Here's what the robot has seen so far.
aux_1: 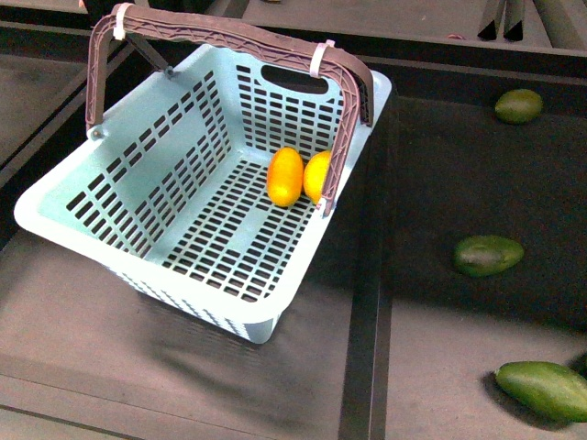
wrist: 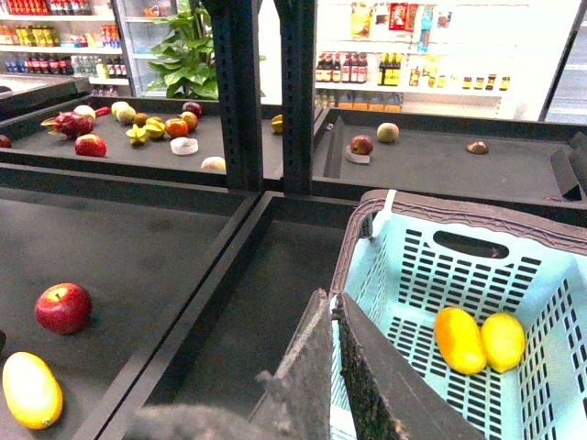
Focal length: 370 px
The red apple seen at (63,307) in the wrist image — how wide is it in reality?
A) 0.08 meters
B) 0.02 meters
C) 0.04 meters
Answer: A) 0.08 meters
